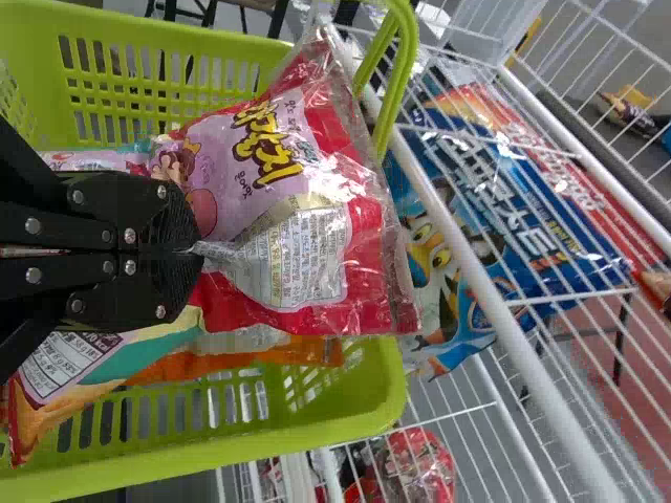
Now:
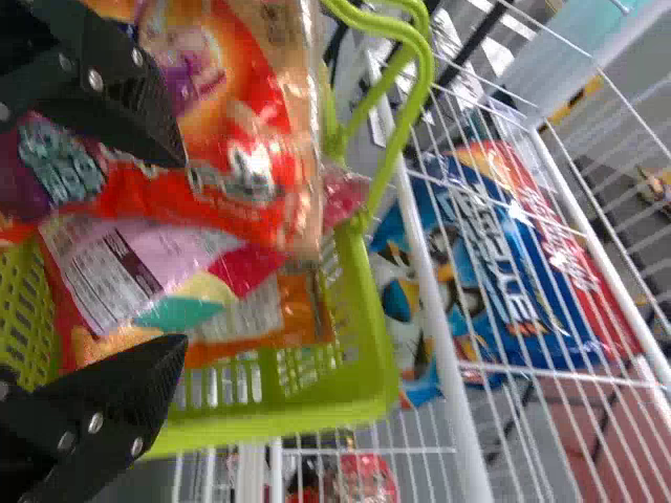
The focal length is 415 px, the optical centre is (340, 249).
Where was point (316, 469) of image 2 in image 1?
[364, 458]
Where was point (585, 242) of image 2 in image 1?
[582, 163]
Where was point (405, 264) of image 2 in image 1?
[406, 228]
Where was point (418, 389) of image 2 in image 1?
[450, 350]
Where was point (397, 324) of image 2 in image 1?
[415, 290]
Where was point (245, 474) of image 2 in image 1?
[292, 480]
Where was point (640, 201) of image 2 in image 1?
[610, 124]
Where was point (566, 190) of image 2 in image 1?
[551, 117]
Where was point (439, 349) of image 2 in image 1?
[482, 292]
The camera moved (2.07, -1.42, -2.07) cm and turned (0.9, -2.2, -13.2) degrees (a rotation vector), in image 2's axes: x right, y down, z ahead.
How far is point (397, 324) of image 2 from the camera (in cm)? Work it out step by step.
In image 1: (415, 290)
Lens distortion: small
Corrected for the turn = (415, 290) rotated by (-0.9, 2.2, 13.2) degrees = (419, 315)
Shift in x = 419 − 397 = 22 px
Pixels from centre = 419 − 340 = 79 px
Depth = (focal length × move right − pixels from centre × move ahead) / shift = (415 × 2.07 − 79 × (-2.07)) / 22 = (859.05 − (-163.53)) / 22 = 1022.58 / 22 = 46.5 cm
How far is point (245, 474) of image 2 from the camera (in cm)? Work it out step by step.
In image 1: (292, 480)
Lens distortion: small
Corrected for the turn = (292, 480) rotated by (-0.9, 2.2, 13.2) degrees = (255, 472)
Shift in x = 255 − 245 = 10 px
Pixels from centre = 255 − 340 = -85 px
Depth = (focal length × move right − pixels from centre × move ahead) / shift = (415 × 2.07 − (-85) × (-2.07)) / 10 = (859.05 − 175.95) / 10 = 683.1 / 10 = 68.3 cm
